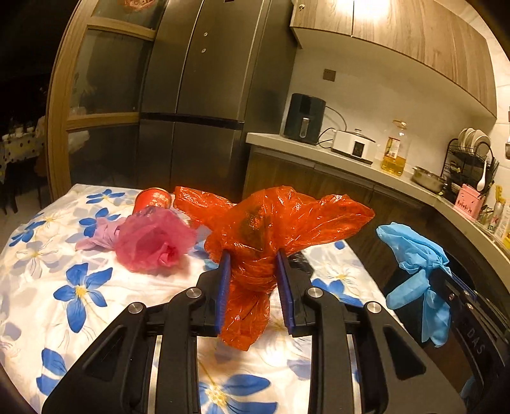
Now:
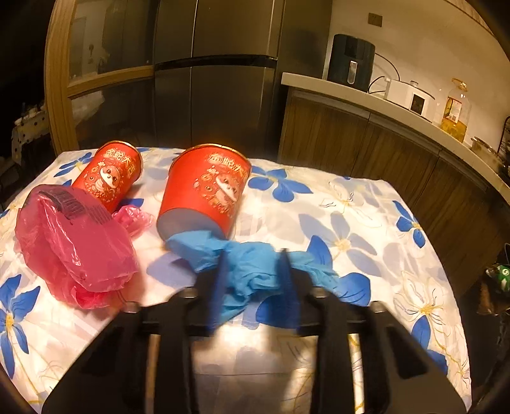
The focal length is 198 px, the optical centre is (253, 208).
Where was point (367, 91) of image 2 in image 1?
[316, 142]
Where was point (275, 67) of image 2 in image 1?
[242, 128]
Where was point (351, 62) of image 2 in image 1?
[304, 119]
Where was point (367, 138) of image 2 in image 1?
[313, 182]
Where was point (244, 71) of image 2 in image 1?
[218, 132]
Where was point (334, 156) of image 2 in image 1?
hidden
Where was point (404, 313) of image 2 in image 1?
[324, 277]
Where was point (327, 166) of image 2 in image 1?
hidden
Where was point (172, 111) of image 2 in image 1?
[154, 158]
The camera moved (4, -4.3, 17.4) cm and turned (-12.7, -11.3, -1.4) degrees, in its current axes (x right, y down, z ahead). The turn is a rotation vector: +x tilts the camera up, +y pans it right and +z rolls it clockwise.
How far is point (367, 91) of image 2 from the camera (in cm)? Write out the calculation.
Match in image 1: (316, 142)
Lens distortion: too large to triangulate
Depth: about 71.9 cm
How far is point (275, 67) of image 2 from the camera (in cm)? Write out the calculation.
Match in image 1: (242, 128)
Lens distortion: too large to triangulate
Depth: about 54.5 cm
